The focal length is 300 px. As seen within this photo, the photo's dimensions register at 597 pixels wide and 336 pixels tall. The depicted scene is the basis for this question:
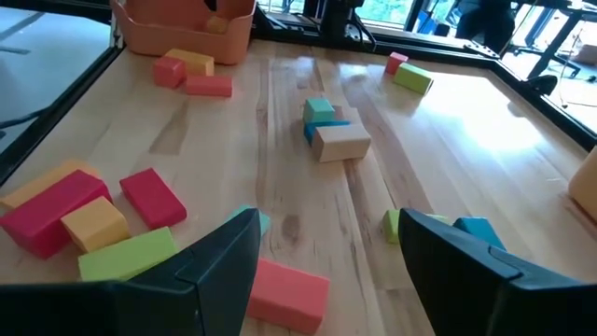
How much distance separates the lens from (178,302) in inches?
2.07

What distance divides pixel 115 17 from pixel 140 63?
8.2 centimetres

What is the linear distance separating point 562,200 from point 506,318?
419mm

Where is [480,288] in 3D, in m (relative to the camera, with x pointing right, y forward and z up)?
(0.037, 0.064, -0.025)

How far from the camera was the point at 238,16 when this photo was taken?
20.86 inches

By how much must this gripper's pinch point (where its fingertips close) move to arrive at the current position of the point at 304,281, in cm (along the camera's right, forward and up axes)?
(-1.1, 10.1, -5.9)

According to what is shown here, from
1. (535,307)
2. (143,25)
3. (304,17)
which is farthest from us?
(304,17)

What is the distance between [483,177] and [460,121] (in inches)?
5.16

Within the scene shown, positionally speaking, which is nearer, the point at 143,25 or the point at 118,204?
the point at 118,204

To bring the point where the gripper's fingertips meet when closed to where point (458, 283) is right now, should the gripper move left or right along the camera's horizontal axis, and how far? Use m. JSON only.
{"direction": "right", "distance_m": 0.026}

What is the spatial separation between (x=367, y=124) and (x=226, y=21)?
0.32 m

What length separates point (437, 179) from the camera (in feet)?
1.18

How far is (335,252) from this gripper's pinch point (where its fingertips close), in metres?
0.16

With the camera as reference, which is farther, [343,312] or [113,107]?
[113,107]

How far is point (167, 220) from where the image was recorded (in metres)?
0.25

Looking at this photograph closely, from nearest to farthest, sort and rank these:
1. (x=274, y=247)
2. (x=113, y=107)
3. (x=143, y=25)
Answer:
(x=274, y=247) < (x=113, y=107) < (x=143, y=25)

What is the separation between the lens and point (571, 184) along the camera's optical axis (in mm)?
376

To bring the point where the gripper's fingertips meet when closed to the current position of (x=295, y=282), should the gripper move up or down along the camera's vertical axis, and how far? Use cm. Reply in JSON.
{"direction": "down", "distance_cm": 5.9}

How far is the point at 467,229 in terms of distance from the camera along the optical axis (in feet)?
0.88

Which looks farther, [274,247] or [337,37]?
[337,37]

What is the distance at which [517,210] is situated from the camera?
1.128 ft

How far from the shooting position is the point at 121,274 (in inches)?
8.11

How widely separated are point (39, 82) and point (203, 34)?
212 millimetres

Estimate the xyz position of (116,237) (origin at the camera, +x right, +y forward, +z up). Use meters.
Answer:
(-0.140, 0.224, -0.051)

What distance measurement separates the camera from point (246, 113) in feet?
1.30

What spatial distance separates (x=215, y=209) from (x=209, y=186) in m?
0.03

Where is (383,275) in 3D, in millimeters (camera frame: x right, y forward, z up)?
(66, 254, -90)
